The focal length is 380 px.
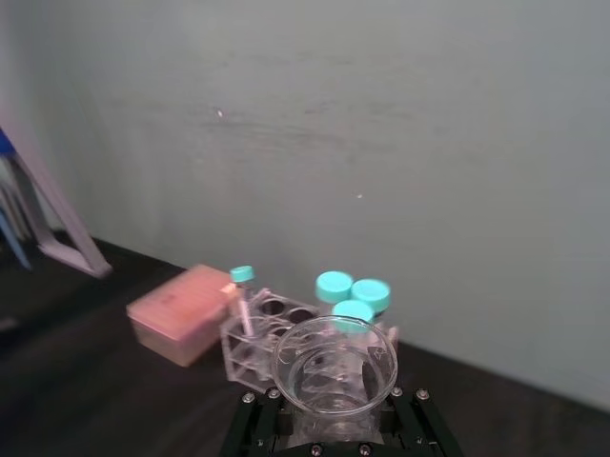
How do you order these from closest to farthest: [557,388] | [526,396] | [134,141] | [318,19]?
[526,396]
[318,19]
[557,388]
[134,141]

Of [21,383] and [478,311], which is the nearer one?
[21,383]

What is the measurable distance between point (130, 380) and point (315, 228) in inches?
18.74

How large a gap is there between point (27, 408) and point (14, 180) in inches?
14.47

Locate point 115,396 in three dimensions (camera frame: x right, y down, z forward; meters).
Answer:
(-0.197, 0.175, 0.389)

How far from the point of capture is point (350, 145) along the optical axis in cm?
68.1

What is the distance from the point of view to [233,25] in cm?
69.8

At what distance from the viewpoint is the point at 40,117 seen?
1.161 m

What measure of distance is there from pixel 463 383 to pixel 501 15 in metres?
0.471

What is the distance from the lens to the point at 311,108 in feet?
2.264

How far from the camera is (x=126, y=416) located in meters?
0.368

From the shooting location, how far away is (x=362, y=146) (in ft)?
2.201

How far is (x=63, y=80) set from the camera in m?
1.026

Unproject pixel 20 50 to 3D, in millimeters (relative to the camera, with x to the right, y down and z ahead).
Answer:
(-814, -512, 1067)

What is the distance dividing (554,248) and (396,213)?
0.836ft

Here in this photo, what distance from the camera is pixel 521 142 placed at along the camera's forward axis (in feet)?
1.793

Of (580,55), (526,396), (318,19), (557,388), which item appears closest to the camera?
(526,396)

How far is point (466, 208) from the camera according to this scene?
625mm

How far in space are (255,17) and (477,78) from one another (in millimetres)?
398

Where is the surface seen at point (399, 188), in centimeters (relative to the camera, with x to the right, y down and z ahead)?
(17.0, -7.2, 66.9)

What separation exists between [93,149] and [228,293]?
0.878m

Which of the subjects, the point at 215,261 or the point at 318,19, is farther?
the point at 215,261
